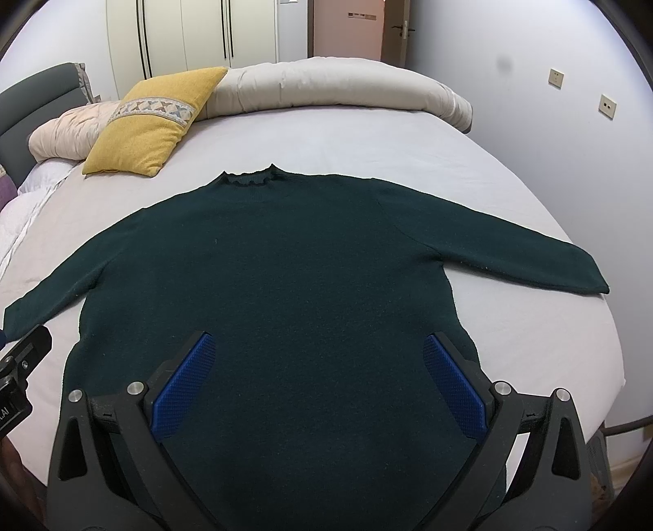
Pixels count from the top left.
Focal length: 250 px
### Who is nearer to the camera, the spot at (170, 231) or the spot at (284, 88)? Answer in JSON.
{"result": "spot at (170, 231)"}

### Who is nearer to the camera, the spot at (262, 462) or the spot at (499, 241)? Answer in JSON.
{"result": "spot at (262, 462)"}

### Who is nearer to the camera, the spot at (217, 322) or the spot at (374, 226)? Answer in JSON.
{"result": "spot at (217, 322)"}

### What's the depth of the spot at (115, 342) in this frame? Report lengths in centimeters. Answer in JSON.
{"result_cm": 19.6}

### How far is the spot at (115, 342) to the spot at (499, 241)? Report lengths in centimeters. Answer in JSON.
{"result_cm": 54.6}

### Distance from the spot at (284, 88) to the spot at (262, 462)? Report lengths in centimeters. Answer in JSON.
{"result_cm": 89.5}

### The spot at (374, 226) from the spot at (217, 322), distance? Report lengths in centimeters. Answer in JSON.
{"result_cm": 24.0}

